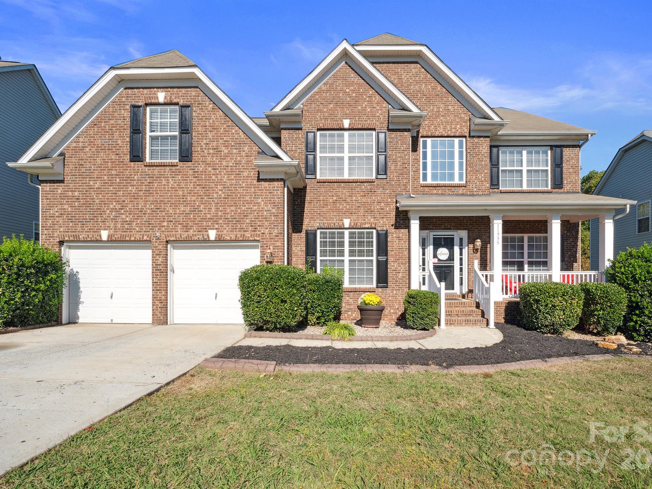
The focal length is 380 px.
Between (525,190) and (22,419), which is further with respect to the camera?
(525,190)

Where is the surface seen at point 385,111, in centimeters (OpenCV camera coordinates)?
(186, -416, 1182)

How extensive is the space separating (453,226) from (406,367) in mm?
7506

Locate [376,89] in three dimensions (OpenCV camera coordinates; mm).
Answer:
(1590, -4863, 11898)

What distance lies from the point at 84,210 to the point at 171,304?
11.6 feet

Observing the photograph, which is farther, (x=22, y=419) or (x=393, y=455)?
(x=22, y=419)

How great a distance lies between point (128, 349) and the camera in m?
7.50

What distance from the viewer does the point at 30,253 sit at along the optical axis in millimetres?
9724

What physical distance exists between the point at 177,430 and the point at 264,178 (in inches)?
295

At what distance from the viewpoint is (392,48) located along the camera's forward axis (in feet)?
42.8

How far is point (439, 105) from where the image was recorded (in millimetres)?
12899

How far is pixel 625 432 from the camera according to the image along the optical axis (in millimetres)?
3876

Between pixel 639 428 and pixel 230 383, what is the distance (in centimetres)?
493

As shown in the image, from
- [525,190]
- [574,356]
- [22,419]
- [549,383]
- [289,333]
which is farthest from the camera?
[525,190]

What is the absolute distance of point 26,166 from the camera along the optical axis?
10430 millimetres

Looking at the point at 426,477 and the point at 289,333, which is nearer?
the point at 426,477

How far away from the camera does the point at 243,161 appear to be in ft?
34.6

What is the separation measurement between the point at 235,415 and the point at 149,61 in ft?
34.3

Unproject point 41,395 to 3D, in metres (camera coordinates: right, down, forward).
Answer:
(-3.51, 1.86, 4.85)

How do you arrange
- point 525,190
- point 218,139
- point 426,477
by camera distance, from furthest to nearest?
point 525,190 → point 218,139 → point 426,477

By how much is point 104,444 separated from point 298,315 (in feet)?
19.0

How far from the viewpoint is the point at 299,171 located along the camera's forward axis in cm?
1058

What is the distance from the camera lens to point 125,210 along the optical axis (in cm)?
1068
